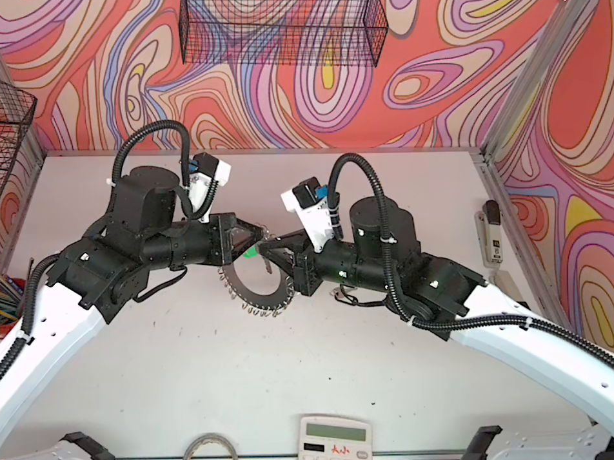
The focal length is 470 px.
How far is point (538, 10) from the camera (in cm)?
99.4
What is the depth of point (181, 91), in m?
1.15
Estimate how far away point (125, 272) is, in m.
0.50
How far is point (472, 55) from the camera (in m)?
1.08
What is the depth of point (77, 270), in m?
0.49
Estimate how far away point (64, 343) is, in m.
0.46
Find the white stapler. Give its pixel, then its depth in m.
(490, 218), 1.057 m
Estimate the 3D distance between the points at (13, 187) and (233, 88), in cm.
59.6
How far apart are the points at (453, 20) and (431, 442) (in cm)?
84.2
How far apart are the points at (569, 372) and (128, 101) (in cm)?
102.0
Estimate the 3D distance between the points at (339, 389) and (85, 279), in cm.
56.5
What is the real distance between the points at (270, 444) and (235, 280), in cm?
28.6
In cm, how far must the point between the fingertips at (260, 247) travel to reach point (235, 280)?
8.8
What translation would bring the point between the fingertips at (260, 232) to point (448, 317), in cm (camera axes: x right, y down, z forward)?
19.9, 8.0, -16.9
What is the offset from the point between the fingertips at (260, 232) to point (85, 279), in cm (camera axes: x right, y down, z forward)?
-18.3, 3.4, -20.0
